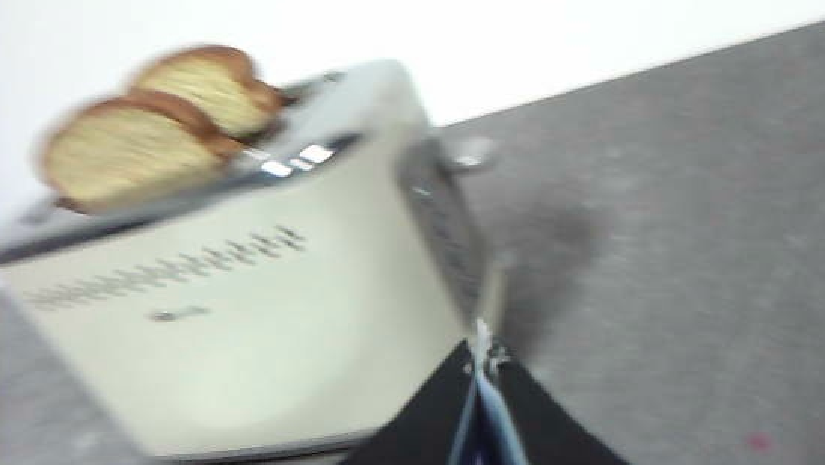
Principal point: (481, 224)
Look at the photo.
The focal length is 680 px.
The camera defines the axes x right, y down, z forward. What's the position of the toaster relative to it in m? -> (-0.110, 0.045, 0.343)
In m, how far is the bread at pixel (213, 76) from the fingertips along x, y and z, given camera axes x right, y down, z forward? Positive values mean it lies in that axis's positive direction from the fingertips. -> (-0.154, -0.111, 0.261)
